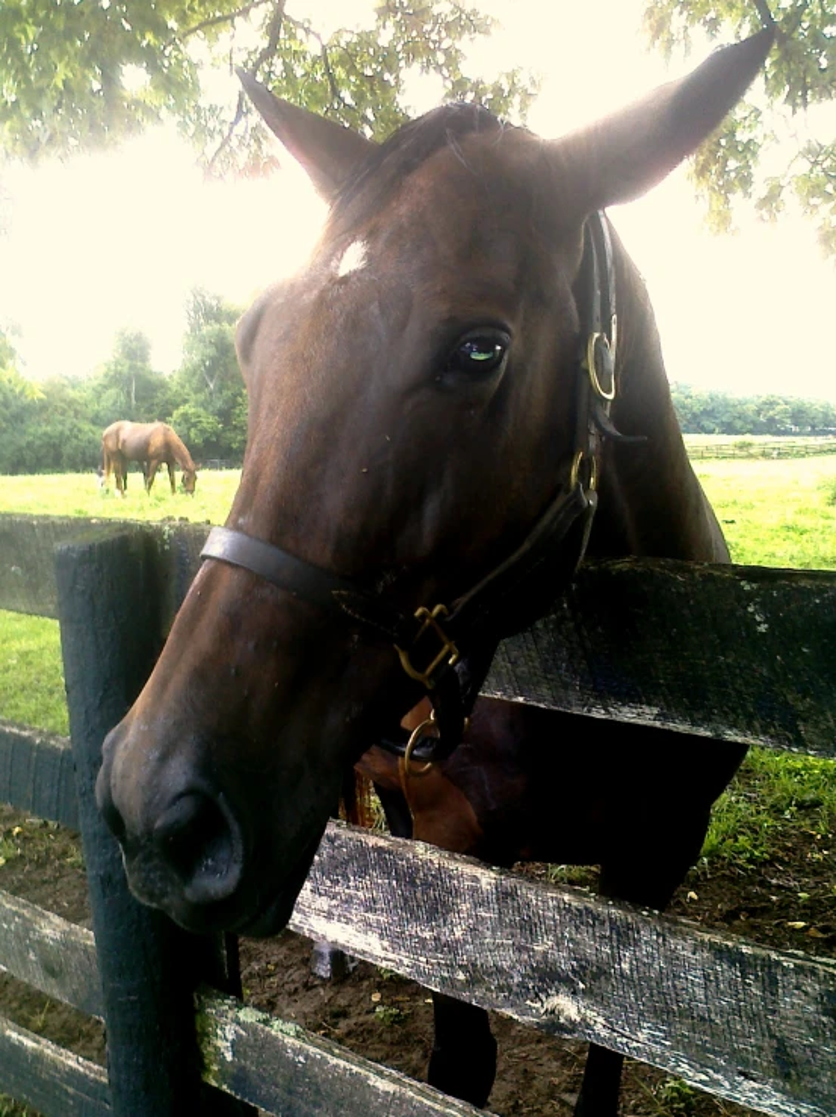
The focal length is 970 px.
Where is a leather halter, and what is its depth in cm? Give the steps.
Position in the image: (501, 590)
Endpoints: (383, 744), (609, 241)
Span in pixels = sqrt((609 - 383)^2 + (744 - 241)^2) = 551 px
Actual span: about 42.1 cm
Distance from the camera = focal length * actual span / span in pixels = 970 * 42.1 / 551 = 74.1 cm
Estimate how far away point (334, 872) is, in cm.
83.7
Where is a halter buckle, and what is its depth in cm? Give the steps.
Position in the image: (439, 656)
Endpoints: (424, 685), (437, 605)
Span in pixels = sqrt((437 - 424)^2 + (685 - 605)^2) = 81 px
Actual span: about 6.0 cm
Distance from the camera = focal length * actual span / span in pixels = 970 * 6.0 / 81 = 71.9 cm
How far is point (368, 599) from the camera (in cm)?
68.6
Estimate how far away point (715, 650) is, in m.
0.676
